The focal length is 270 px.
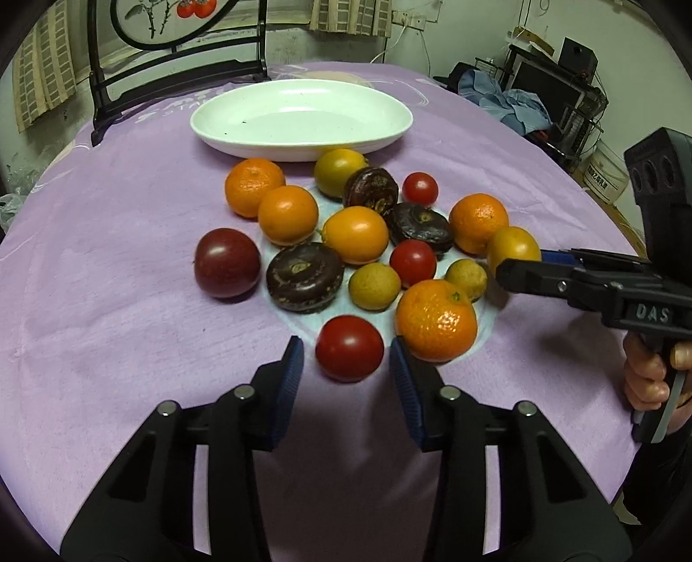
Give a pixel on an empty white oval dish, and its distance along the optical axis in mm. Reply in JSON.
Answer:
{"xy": [216, 126], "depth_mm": 246}

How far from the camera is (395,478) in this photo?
92 mm

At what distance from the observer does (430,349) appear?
0.11 meters

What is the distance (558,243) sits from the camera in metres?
0.20

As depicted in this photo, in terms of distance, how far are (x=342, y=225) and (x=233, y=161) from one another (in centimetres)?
15.1

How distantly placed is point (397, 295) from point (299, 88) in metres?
0.36

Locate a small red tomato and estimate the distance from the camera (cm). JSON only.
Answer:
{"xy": [349, 348], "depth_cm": 10.6}

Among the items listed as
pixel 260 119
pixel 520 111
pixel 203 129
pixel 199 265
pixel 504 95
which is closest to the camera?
pixel 199 265

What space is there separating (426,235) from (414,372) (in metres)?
0.10

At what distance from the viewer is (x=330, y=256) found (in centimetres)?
13.9

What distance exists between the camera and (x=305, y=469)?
0.09 metres

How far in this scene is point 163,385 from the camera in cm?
10.2

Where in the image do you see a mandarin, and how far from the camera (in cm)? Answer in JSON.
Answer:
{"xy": [436, 320], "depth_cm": 11.3}

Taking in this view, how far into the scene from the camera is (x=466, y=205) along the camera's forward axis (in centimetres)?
16.1

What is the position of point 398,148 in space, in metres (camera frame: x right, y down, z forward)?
(0.059, -0.141, 0.268)

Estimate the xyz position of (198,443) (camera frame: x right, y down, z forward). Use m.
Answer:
(-0.046, 0.053, 0.062)

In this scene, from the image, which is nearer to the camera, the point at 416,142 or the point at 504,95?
the point at 416,142

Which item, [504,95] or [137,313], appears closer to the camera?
[137,313]

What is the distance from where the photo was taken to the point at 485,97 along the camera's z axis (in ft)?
2.80

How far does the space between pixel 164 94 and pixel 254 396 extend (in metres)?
0.56

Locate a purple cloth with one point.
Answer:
(108, 268)
